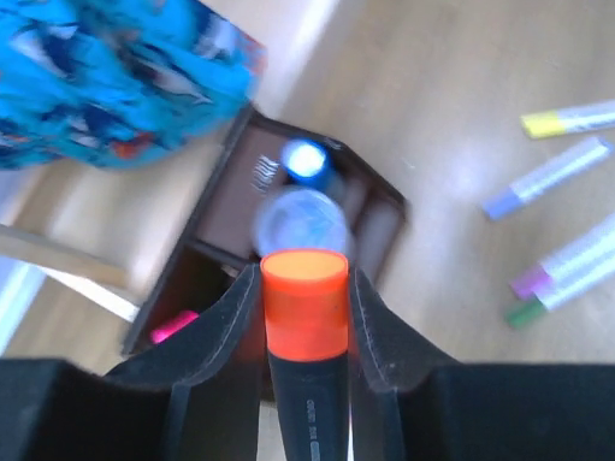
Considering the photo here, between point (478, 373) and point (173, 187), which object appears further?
point (173, 187)

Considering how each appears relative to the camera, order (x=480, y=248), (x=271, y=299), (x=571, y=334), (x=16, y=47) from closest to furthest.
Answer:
(x=271, y=299) → (x=16, y=47) → (x=571, y=334) → (x=480, y=248)

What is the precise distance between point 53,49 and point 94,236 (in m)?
0.287

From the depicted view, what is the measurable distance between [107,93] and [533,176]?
1.163 feet

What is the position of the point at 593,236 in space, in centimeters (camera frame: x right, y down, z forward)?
(24.3, 0.5, 38.6)

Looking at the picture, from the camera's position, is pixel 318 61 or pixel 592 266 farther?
pixel 318 61

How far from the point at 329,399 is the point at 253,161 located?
0.765 ft

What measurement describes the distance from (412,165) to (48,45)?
1.019 ft

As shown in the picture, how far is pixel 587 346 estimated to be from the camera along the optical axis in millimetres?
368

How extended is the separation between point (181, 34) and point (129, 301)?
0.245m

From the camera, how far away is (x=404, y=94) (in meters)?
0.475

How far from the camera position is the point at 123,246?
1.673ft

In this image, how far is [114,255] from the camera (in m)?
0.509

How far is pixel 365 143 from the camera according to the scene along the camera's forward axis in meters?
0.472

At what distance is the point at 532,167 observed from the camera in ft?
1.374

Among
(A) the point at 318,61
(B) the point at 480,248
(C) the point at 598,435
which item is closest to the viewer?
(C) the point at 598,435

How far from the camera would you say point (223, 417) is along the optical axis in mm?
78

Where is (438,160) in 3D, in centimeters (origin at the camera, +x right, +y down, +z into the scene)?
(12.6, -6.7, 44.6)

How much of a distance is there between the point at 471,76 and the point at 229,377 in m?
0.454

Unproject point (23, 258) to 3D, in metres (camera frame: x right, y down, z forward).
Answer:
(-0.221, 0.022, 0.376)

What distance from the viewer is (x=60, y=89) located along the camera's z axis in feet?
1.014

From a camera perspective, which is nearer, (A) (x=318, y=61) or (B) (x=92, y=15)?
(B) (x=92, y=15)

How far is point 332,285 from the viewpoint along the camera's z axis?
12.9 cm
